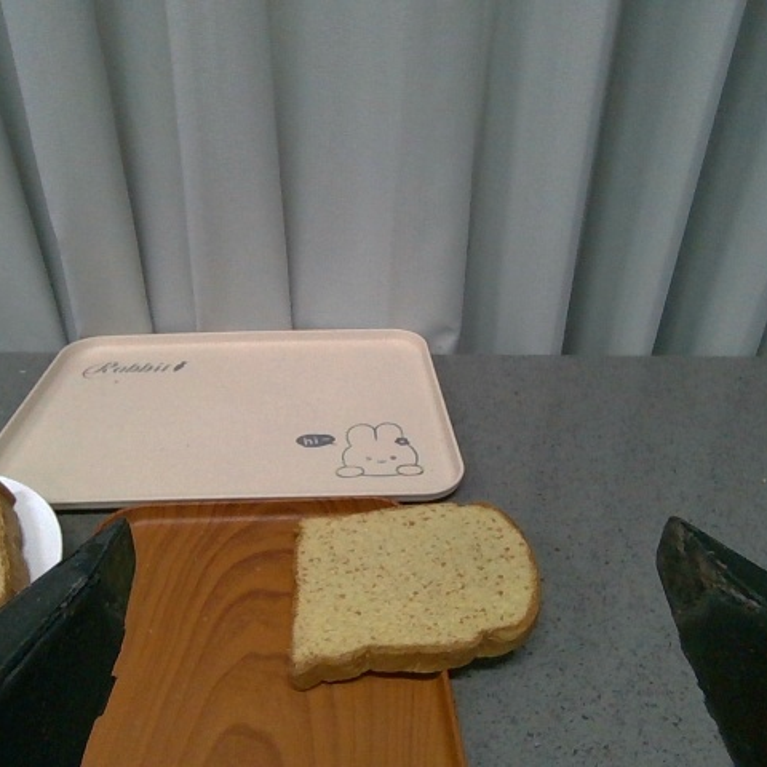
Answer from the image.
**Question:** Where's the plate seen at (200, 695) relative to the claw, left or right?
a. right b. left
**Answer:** b

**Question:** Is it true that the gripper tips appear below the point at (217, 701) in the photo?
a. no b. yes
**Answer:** a

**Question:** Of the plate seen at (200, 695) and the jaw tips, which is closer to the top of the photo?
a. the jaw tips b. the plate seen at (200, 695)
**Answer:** a

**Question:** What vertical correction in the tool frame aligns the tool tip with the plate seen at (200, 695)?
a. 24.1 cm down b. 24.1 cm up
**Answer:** a

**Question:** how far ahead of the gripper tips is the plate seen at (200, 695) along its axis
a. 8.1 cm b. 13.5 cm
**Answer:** b

